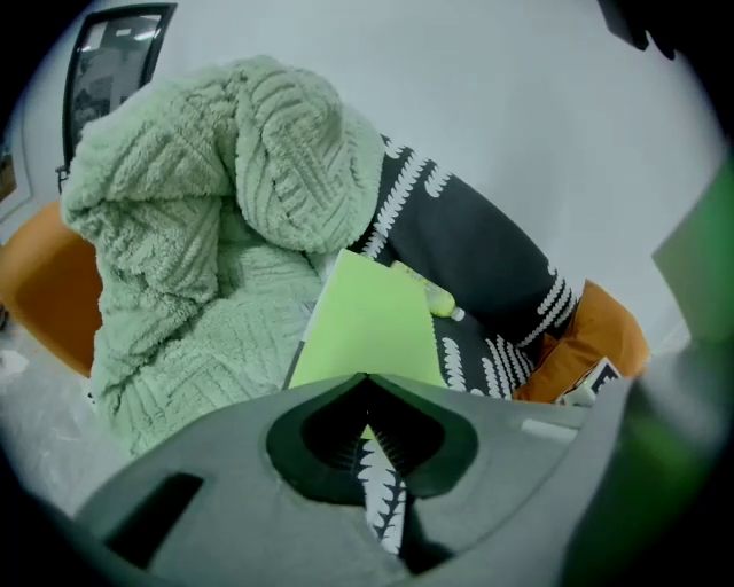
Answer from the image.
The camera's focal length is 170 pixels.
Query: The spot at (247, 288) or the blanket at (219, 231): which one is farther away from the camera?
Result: the spot at (247, 288)
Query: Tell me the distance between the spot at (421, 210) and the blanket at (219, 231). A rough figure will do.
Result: 40 centimetres
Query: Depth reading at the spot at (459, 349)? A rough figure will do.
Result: 34 centimetres
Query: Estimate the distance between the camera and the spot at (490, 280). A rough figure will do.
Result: 43 centimetres
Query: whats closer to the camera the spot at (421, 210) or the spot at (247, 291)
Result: the spot at (247, 291)
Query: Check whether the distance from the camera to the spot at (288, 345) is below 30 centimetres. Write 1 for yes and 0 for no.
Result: 1
